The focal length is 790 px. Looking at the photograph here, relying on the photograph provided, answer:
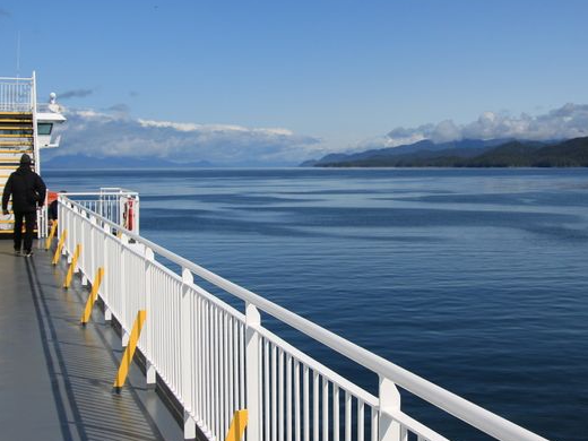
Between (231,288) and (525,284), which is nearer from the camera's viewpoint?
(231,288)

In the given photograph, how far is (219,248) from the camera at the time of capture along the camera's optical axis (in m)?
35.2

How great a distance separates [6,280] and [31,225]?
121 inches

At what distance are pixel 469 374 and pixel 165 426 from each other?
28.4ft

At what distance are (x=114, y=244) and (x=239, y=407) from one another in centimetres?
458

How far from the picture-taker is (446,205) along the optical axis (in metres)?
66.9

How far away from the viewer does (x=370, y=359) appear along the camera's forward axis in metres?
2.93

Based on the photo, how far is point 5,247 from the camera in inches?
740

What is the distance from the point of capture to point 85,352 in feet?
27.6

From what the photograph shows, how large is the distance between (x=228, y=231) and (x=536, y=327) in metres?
28.3

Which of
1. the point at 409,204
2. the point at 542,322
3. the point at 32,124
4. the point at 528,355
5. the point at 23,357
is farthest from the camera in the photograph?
the point at 409,204

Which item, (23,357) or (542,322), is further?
(542,322)

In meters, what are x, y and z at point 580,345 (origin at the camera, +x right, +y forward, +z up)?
(5.76, 15.68, -2.51)

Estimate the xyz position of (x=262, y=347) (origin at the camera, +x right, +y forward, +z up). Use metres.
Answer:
(-0.17, 4.47, -0.70)

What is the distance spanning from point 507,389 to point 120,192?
9599 mm

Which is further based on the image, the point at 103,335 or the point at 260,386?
the point at 103,335

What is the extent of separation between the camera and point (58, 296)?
1178 centimetres

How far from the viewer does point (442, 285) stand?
23136 millimetres

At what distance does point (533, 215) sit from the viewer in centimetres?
5300

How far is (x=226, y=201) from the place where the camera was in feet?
261

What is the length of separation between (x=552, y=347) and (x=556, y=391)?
9.40ft

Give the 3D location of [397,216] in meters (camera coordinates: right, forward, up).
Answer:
(7.10, 53.82, 0.28)

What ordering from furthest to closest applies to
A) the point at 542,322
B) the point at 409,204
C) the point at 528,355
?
the point at 409,204 > the point at 542,322 > the point at 528,355
